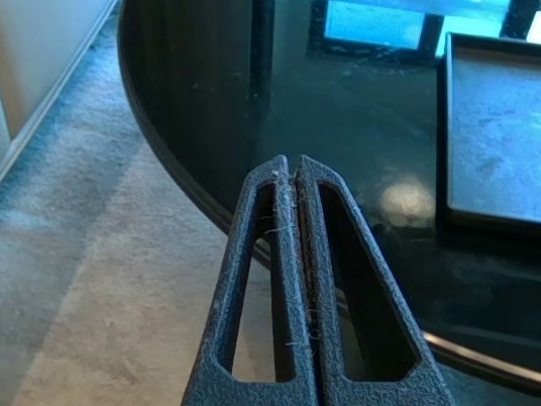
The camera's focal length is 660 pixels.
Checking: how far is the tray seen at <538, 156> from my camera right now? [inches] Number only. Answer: 21.7
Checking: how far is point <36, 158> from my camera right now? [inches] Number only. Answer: 46.7
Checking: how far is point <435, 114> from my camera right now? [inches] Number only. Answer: 23.5
